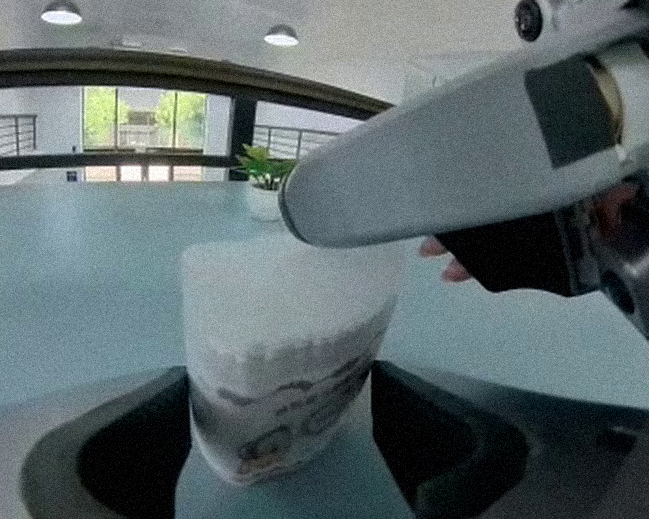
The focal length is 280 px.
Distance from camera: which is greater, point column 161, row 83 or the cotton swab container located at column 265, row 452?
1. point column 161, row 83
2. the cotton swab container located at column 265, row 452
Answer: 1. point column 161, row 83
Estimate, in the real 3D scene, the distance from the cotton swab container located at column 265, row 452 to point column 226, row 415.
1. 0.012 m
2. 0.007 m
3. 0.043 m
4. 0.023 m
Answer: 4. 0.023 m
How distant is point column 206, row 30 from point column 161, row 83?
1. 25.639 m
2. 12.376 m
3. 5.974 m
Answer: 3. 5.974 m
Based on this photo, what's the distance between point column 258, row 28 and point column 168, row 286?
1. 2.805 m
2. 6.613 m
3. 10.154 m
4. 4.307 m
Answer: 2. 6.613 m
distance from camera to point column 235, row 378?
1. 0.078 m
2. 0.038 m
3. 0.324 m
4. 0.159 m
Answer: 1. 0.078 m
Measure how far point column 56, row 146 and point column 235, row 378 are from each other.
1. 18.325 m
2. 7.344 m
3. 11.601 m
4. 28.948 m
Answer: 2. 7.344 m
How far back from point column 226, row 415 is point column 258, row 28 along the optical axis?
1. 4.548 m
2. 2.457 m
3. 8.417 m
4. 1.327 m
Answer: 1. 4.548 m
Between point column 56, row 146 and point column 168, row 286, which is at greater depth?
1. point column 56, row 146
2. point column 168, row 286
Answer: 1. point column 56, row 146
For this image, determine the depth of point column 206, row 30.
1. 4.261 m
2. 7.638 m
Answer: 1. 4.261 m
